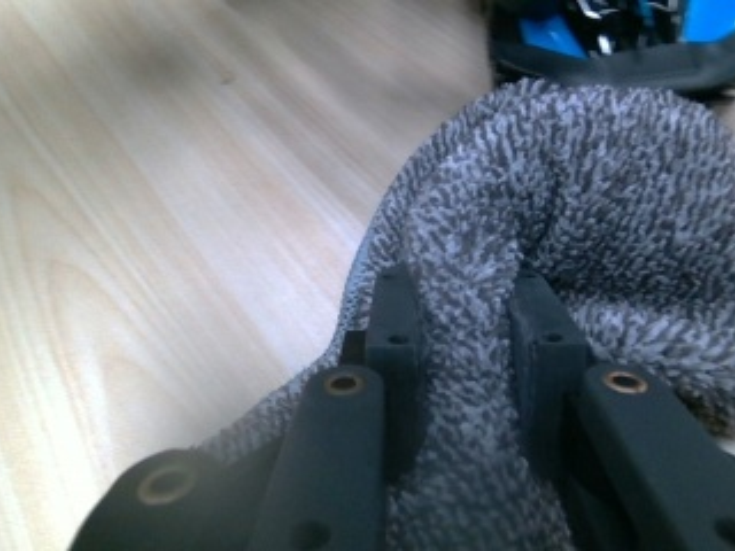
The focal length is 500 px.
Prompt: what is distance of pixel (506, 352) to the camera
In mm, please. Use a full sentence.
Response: Pixel (506, 352) has a depth from the camera of 83mm.

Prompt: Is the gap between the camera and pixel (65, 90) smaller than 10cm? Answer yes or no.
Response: No.

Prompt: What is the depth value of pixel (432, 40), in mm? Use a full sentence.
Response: Looking through the camera, pixel (432, 40) is about 159mm away.

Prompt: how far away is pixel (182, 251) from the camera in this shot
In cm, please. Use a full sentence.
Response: Along the camera's viewing axis, pixel (182, 251) is 15.3cm out.

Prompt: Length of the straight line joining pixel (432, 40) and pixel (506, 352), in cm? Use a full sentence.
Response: As the crow flies, pixel (432, 40) to pixel (506, 352) is 11.7cm.

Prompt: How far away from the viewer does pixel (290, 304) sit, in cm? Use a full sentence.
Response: Relative to the camera, pixel (290, 304) sits at a depth of 13.6cm.

